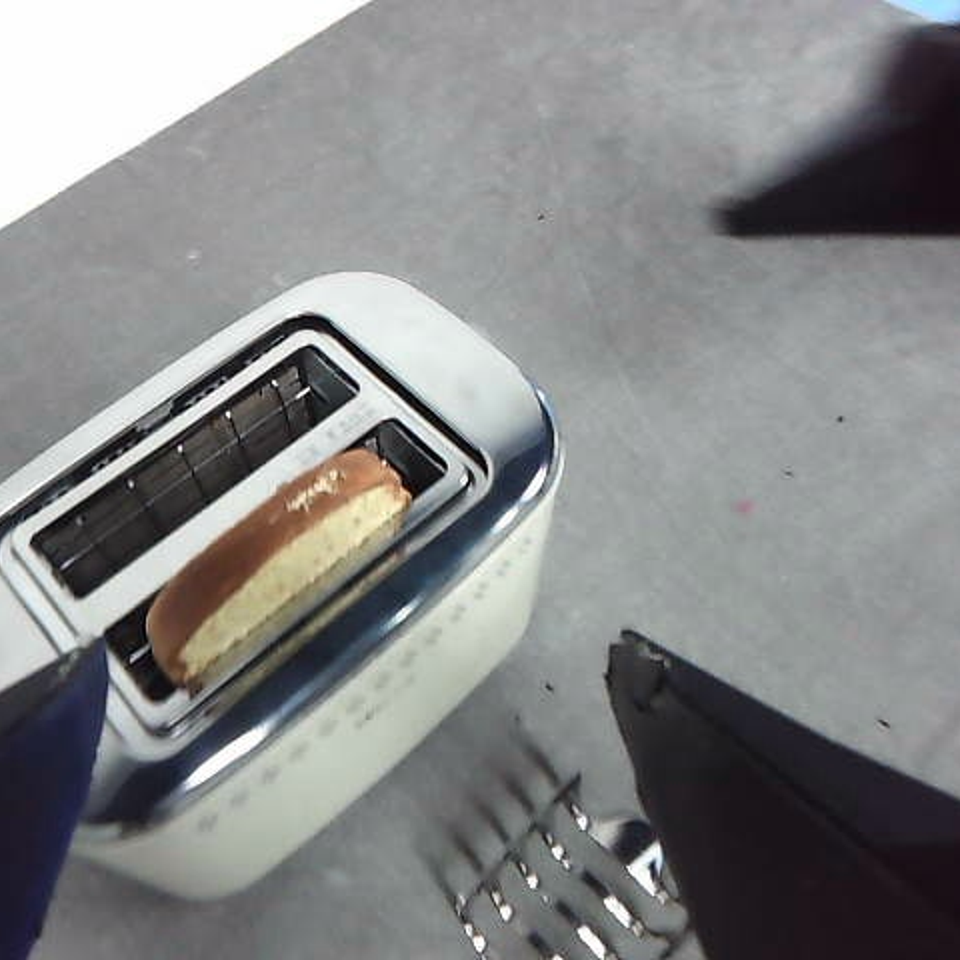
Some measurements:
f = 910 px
Which way should the brown crust slide to get closer to the centre of the photo, left or right? Right
Hooking the toaster and towing it rightward across the picture would take it which way, toward the centre or away from the centre? Toward the centre
After a pan to centre the toaster that goes twice as far as needed, on which side of centre does the toaster end up, right or left? Right
If objects were handed over in order from the top of the image to the bottom, which of the brown crust or the toaster would be handed over last? The toaster
If the image were displayed upside down on a monitor, which of the brown crust or the toaster would a viewer see further up the screen? The toaster
To group a napkin with the brown crust, which side of the photo, left or right, should it be placed on? Left
